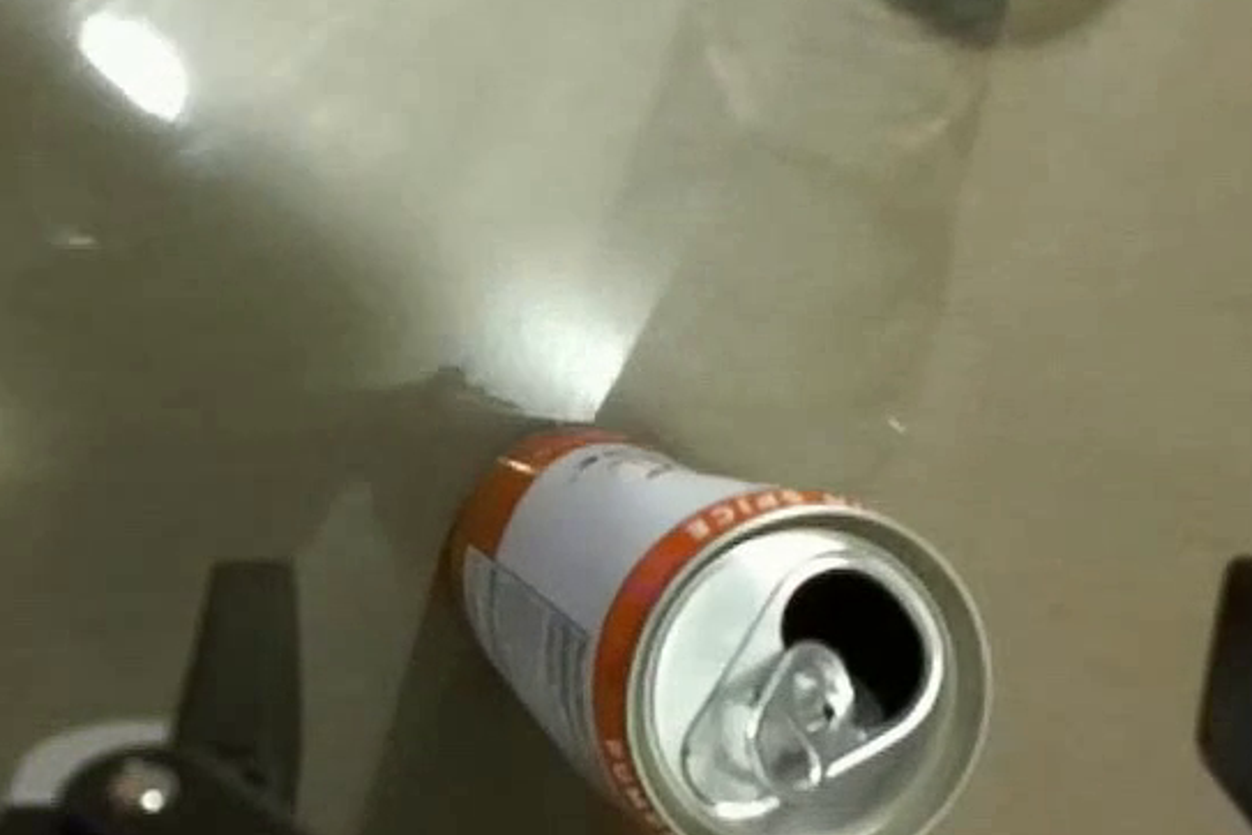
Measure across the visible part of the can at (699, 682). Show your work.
Physical span ≈ 5.2 cm
Edge pixels: (646, 827), (774, 485)
Span in the image = √((774 − 646)² + (827 − 485)²) = 365 px
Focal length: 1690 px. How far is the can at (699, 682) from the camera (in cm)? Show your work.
Distance from the camera = focal length × physical span ÷ span in the image = 1690 × 5.2 ÷ 365 = 24.1 cm
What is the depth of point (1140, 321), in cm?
38.0
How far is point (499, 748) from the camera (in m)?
0.364
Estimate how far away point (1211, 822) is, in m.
0.395
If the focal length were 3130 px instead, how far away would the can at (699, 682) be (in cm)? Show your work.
Distance from the camera = focal length × physical span ÷ span in the image = 3130 × 5.2 ÷ 365 = 44.6 cm
